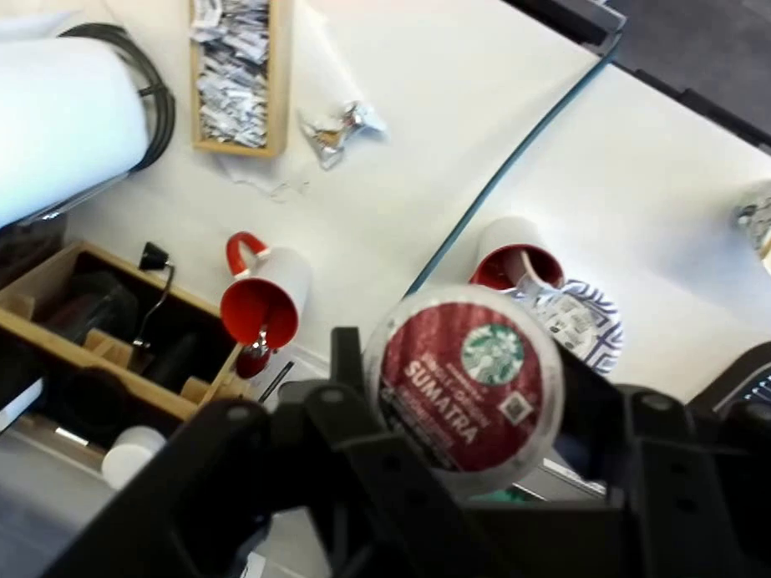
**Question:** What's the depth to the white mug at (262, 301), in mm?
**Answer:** 710 mm, roughly.

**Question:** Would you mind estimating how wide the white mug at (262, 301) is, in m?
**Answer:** Close to 0.085 m.

